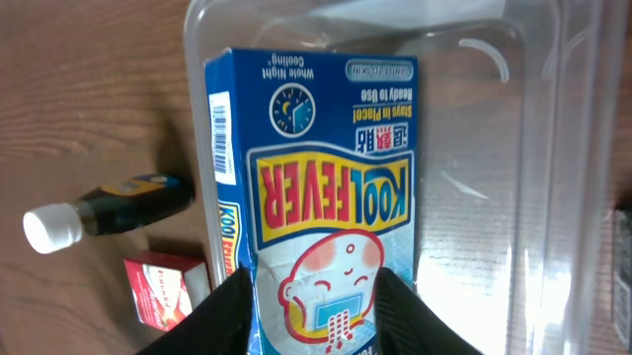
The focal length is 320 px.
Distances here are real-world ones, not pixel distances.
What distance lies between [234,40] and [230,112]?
15.6cm

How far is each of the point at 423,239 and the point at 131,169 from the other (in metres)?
0.286

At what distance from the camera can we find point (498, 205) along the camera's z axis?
0.577ft

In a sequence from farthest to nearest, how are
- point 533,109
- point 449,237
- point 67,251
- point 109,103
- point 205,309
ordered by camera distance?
point 67,251, point 109,103, point 449,237, point 533,109, point 205,309

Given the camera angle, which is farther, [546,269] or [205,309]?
[546,269]

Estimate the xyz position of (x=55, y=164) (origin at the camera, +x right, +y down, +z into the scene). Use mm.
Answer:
(-321, -15, 396)

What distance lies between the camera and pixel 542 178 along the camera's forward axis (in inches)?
6.44

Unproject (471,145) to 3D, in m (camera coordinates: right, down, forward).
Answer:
(0.087, -0.017, 0.176)

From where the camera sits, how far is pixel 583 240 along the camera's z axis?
0.161 metres

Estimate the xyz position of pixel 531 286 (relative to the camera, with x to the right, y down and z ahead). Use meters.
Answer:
(0.122, 0.062, 0.177)

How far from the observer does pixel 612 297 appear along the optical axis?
161 mm

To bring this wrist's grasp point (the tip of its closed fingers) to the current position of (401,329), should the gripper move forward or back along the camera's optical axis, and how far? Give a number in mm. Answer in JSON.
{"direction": "back", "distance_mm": 23}

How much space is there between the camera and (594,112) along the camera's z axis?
0.148m

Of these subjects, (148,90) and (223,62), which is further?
(148,90)

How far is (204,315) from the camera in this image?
71mm

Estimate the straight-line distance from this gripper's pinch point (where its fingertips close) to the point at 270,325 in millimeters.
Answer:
28

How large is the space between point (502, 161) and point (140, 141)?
0.302m

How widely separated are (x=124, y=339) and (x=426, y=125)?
0.456 metres

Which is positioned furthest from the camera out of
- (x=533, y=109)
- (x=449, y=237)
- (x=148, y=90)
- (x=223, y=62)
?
(x=148, y=90)

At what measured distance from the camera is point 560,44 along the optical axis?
0.488 feet

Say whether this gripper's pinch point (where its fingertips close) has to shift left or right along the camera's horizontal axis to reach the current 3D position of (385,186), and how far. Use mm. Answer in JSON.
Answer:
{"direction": "right", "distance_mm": 35}

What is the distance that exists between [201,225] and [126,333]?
23.9 cm

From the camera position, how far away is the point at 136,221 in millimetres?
243

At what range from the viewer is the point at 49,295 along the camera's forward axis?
0.499 metres

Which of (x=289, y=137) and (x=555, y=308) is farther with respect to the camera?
(x=555, y=308)

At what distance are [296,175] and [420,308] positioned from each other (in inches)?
2.42

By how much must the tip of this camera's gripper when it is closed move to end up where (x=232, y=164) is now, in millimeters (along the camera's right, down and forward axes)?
(-26, -39, 9)
